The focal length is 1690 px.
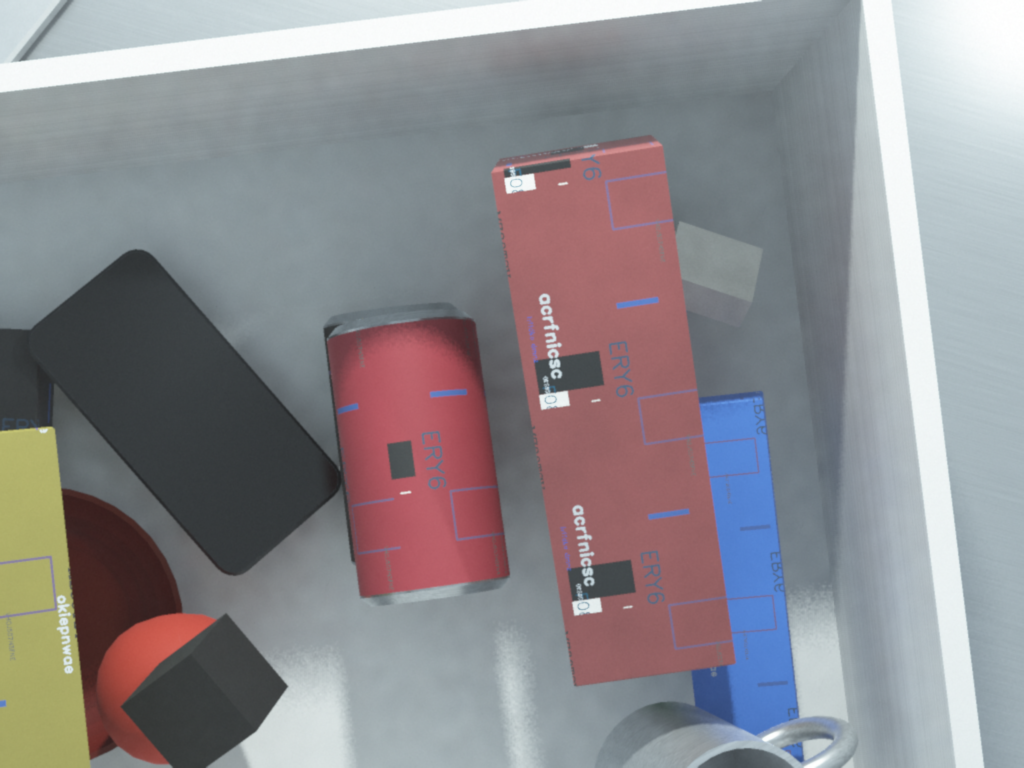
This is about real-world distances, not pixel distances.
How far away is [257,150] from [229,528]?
187 mm

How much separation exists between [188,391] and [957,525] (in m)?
0.39

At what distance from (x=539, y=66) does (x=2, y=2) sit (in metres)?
0.30

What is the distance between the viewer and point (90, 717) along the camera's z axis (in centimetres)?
83.5

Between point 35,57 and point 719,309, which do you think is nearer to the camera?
point 719,309

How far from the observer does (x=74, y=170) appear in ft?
2.73

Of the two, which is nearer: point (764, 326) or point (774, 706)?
point (774, 706)

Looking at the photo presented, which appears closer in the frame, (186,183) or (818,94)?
(818,94)

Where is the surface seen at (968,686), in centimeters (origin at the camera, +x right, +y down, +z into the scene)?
(17.0, 11.2, 62.8)

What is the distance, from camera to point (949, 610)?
0.63m

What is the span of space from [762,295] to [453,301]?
6.09 inches

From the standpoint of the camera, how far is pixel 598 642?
0.69m

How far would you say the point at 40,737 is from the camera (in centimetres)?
64.5

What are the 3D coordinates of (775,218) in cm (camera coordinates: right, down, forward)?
(13.2, -8.3, 84.6)

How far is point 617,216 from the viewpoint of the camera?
0.65 metres

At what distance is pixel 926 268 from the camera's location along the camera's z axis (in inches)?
33.42

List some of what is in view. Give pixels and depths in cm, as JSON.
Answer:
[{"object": "block", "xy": [716, 273], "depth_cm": 77.6}]

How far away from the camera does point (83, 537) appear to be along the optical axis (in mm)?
839
